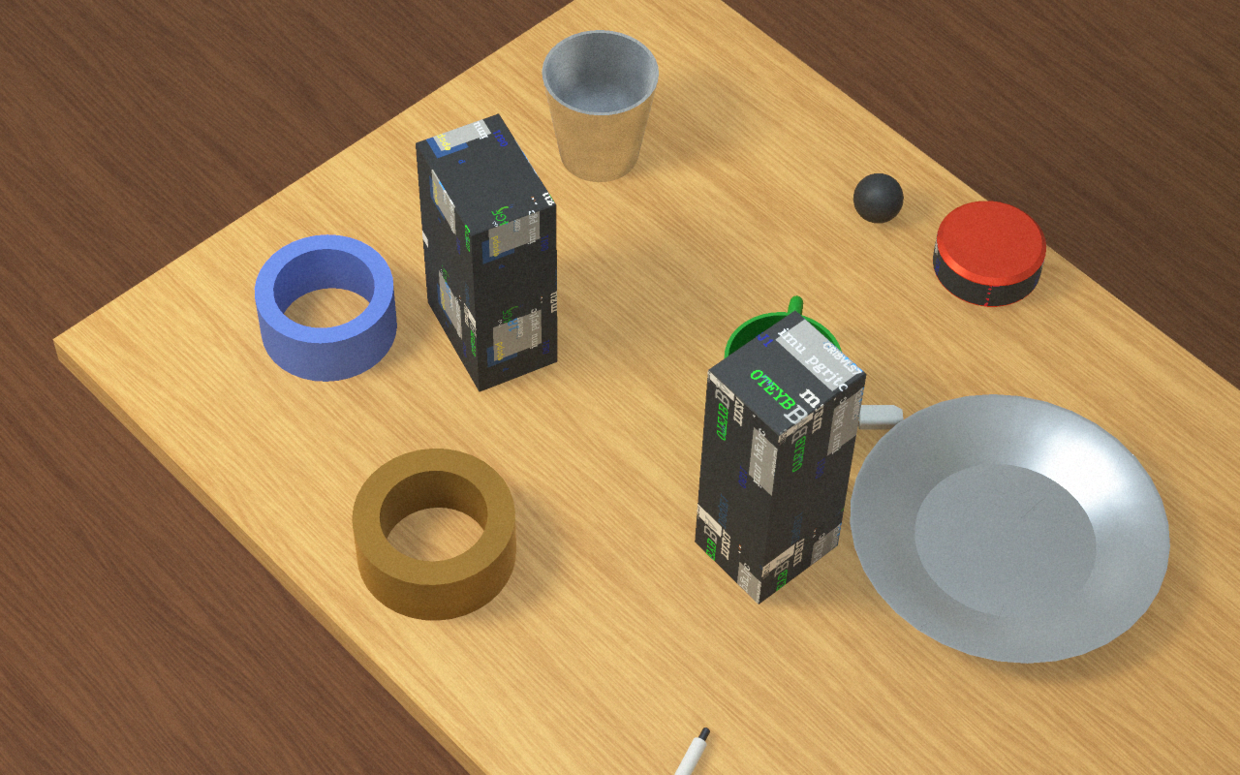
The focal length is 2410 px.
[request] What's the distance to the plug at (x=694, y=754) from the camera position? Answer in a sentence.
[reply] The plug at (x=694, y=754) appears at a camera distance of 5.3 ft.
[request] Tell me how much more distant the surface at (x=369, y=690) is than the surface at (x=1091, y=508). Answer in a sentence.
[reply] In this image, the surface at (x=369, y=690) is behind the surface at (x=1091, y=508) by roughly 2.0 ft.
[request] The box at (x=489, y=251) and the plug at (x=694, y=754): distance? Answer in a sentence.
[reply] The box at (x=489, y=251) and the plug at (x=694, y=754) sit about 1.2 ft from each other.
[request] Say the depth of the box at (x=489, y=251). Answer in a sentence.
[reply] The camera is separated from the box at (x=489, y=251) by 5.5 ft.
[request] Report the depth value at the surface at (x=353, y=743). Answer in a sentence.
[reply] The surface at (x=353, y=743) sits 7.7 ft from the camera.
